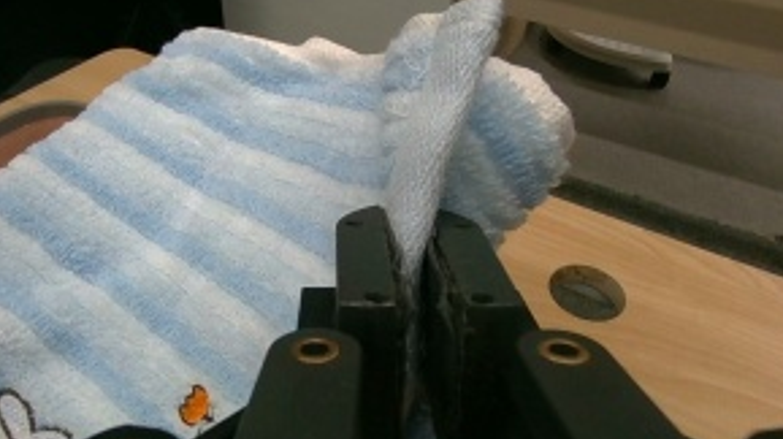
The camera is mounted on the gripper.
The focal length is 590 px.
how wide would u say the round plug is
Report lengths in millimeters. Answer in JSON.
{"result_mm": 49}

